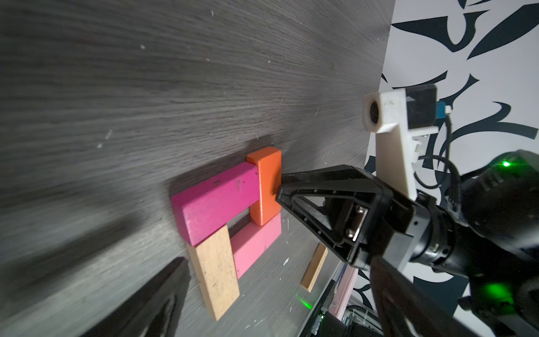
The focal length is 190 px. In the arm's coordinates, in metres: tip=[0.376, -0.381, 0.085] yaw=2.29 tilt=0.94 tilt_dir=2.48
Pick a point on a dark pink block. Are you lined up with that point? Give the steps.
Dark pink block: pixel (215, 201)
Where the gripper would land, going straight down: (213, 228)
Error right in the picture ≈ 0.004 m
Error up in the picture ≈ 0.018 m
Picture right, in the arm's axes = (cos(yaw), sin(yaw)) = (cos(2.29), sin(2.29)) = (-0.659, 0.752)
Picture up, in the arm's axes = (-sin(yaw), cos(yaw)) = (-0.752, -0.659)
Move = error right · picture right + error up · picture up = 0.004 · (-0.659, 0.752) + 0.018 · (-0.752, -0.659) = (-0.016, -0.009) m
New position = tip + move = (0.376, -0.381) + (-0.016, -0.009) = (0.360, -0.390) m
Distance to move = √((-0.016)² + (-0.009)²) = 0.018 m
Lined up (within 0.02 m)? 0.018 < 0.02, so yes
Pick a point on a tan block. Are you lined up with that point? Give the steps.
Tan block: pixel (215, 274)
Where the gripper would land, going straight down: (213, 228)
Error right in the picture ≈ 0.000 m
Error up in the picture ≈ -0.037 m
Picture right, in the arm's axes = (cos(yaw), sin(yaw)) = (cos(2.29), sin(2.29)) = (-0.659, 0.752)
Picture up, in the arm's axes = (-sin(yaw), cos(yaw)) = (-0.752, -0.659)
Move = error right · picture right + error up · picture up = 0.000 · (-0.659, 0.752) + (-0.037) · (-0.752, -0.659) = (0.028, 0.024) m
New position = tip + move = (0.376, -0.381) + (0.028, 0.024) = (0.404, -0.357) m
Distance to move = √(0.028² + 0.024²) = 0.037 m
Lined up (within 0.02 m)? 0.037 ≥ 0.02, so no
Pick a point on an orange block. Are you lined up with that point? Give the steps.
Orange block: pixel (267, 187)
Where the gripper would land, going straight down: (213, 228)
Error right in the picture ≈ 0.053 m
Error up in the picture ≈ 0.009 m
Picture right, in the arm's axes = (cos(yaw), sin(yaw)) = (cos(2.29), sin(2.29)) = (-0.659, 0.752)
Picture up, in the arm's axes = (-sin(yaw), cos(yaw)) = (-0.752, -0.659)
Move = error right · picture right + error up · picture up = 0.053 · (-0.659, 0.752) + 0.009 · (-0.752, -0.659) = (-0.042, 0.034) m
New position = tip + move = (0.376, -0.381) + (-0.042, 0.034) = (0.334, -0.347) m
Distance to move = √((-0.042)² + 0.034²) = 0.054 m
Lined up (within 0.02 m)? 0.054 ≥ 0.02, so no
